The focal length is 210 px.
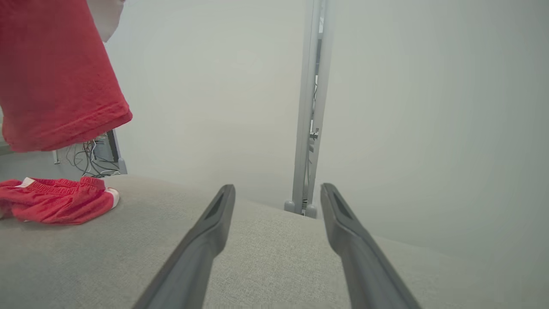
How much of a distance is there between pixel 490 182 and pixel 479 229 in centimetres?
12.5

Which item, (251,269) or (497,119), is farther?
(497,119)

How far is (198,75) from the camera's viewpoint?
2.391ft

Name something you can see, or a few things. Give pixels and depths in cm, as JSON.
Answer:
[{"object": "elastic waistband", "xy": [50, 187], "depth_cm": 38.6}]

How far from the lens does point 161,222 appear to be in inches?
14.40

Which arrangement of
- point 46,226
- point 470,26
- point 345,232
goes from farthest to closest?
point 470,26 → point 46,226 → point 345,232

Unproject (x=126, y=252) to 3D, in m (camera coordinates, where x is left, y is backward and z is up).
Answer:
(0.206, -0.293, -0.138)

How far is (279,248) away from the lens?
12.54 inches

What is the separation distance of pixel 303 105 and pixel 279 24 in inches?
9.11

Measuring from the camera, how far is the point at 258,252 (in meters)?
0.304

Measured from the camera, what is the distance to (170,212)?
15.69 inches

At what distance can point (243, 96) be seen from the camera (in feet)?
2.240

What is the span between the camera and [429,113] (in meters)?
0.487

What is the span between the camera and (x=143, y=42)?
786mm

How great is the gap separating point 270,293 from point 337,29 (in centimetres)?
57.8

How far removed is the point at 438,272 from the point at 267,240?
10.11 inches

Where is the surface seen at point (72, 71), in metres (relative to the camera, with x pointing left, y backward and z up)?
(0.240, -0.243, 0.098)

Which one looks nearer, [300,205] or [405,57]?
[405,57]
